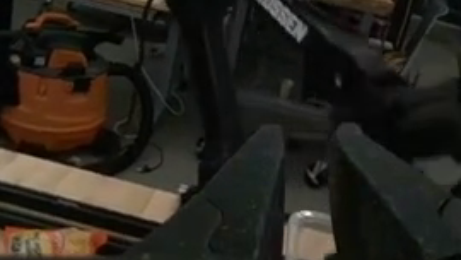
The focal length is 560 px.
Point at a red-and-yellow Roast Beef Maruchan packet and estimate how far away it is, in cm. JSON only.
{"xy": [67, 242], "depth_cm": 65.0}
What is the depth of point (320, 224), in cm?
62.8
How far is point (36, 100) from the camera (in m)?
2.358
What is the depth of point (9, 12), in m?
2.966
